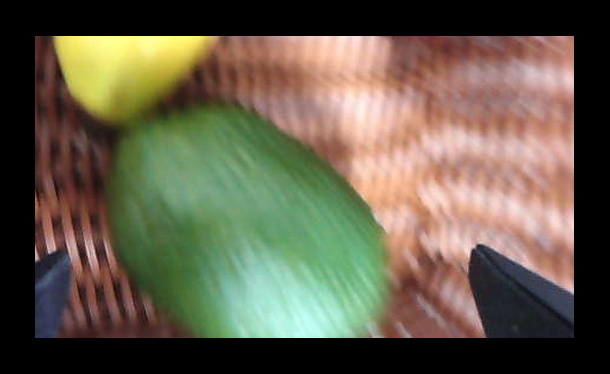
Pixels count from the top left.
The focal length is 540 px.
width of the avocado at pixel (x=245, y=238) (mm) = 52
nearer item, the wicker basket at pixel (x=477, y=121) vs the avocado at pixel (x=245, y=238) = avocado
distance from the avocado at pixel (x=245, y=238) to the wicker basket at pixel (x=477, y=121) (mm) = 89
